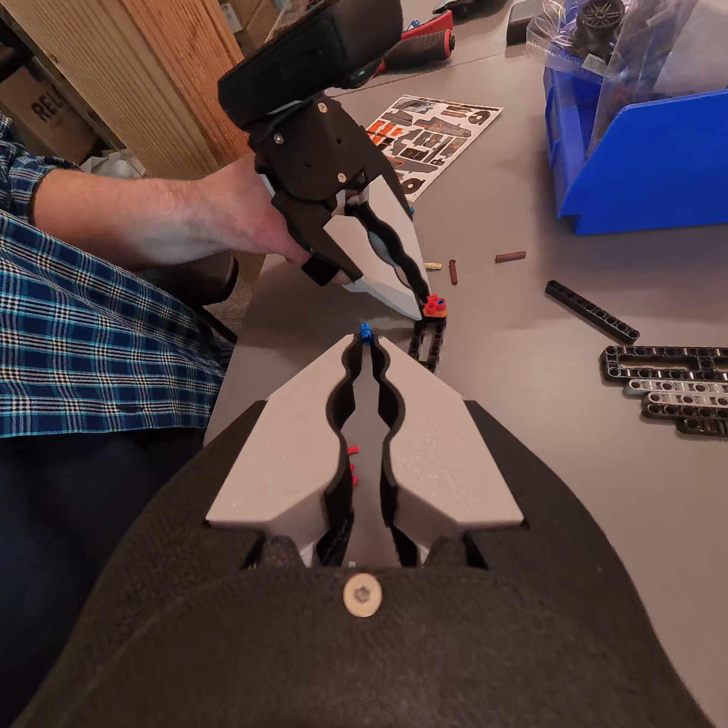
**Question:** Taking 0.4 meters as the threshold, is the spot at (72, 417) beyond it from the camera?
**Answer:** no

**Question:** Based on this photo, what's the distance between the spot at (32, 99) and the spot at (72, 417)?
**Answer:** My estimate is 3.119 meters.

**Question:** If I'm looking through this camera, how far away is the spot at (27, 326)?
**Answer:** 0.198 meters.

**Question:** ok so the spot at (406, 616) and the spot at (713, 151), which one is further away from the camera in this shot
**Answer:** The spot at (713, 151) is more distant.

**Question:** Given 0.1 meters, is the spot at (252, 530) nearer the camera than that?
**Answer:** yes

